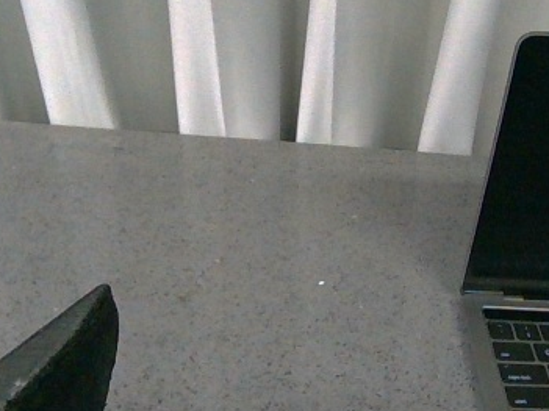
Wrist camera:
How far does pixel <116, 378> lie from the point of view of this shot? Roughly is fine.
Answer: ~41 centimeters
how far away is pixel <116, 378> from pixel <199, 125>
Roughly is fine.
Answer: ~33 centimeters
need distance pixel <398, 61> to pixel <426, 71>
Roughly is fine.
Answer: ~3 centimeters
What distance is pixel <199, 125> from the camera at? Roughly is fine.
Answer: ~67 centimeters
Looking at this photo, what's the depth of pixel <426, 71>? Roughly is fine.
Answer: ~64 centimeters
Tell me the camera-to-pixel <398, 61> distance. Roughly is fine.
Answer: ~64 centimeters
